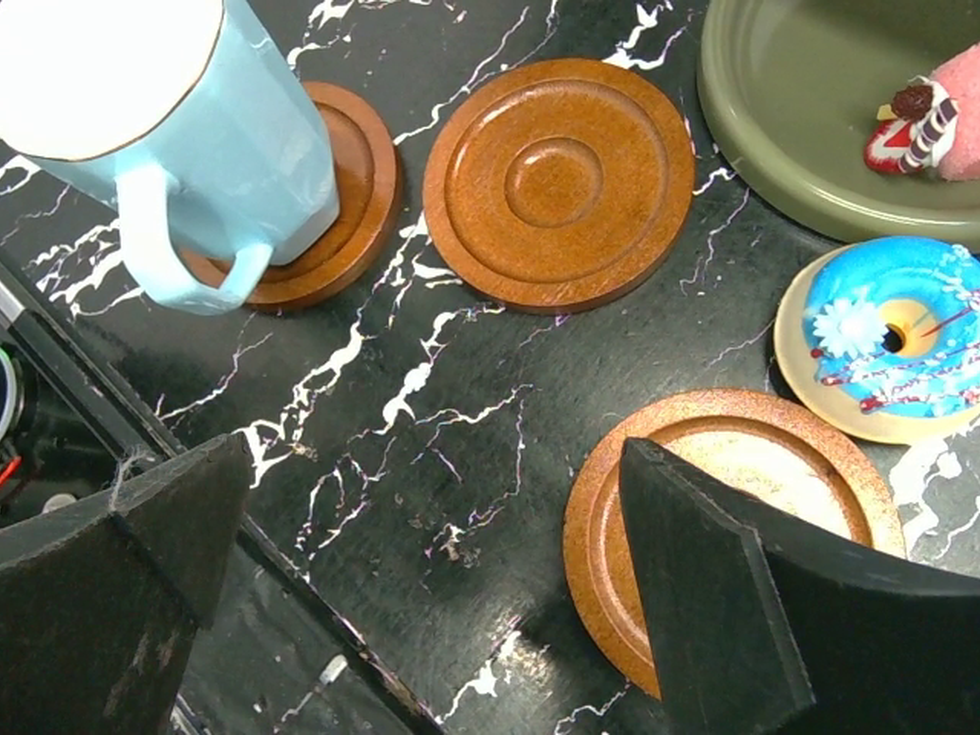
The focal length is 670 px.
If the blue donut at (907, 287) were pushed to the right in the image, would it end up nearer the photo's centre? Answer: no
Reading the photo left to right like a line of English text, do you come to the blue donut at (907, 287) after or before the photo's centre? Answer: after
If I crop the image to keep only what lies left of the gripper, will the light-blue mug at (144, 92) still be in the crop? Answer: yes
If a banner gradually covered the image from the top down, which of the light-blue mug at (144, 92) or the blue donut at (907, 287) would be hidden first? Answer: the light-blue mug
